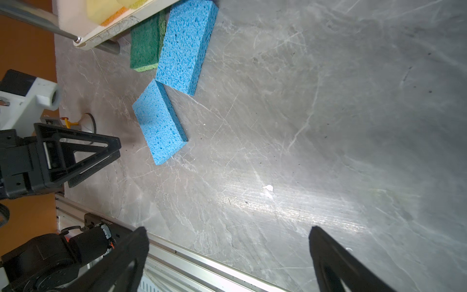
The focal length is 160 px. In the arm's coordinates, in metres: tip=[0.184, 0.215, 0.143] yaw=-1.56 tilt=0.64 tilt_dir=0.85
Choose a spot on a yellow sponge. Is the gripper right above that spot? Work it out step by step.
Yellow sponge: pixel (96, 11)
Where the gripper would land: (276, 177)
Error right in the image ≈ -0.223 m
Error up in the image ≈ 0.208 m
Image right, in the arm's axes = (cos(yaw), sin(yaw)) = (cos(-1.56), sin(-1.56)) = (0.011, -1.000)
Image up, in the arm's axes = (-sin(yaw), cos(yaw)) = (1.000, 0.011)
Move = error right * image right + error up * image up = -0.223 * (0.011, -1.000) + 0.208 * (1.000, 0.011) = (0.206, 0.225) m
New position = tip + move = (0.184, 0.215) + (0.206, 0.225) = (0.390, 0.440) m
Distance to move = sqrt(0.206^2 + 0.225^2) = 0.305 m
Lined up (within 0.02 m)? 0.305 >= 0.02, so no
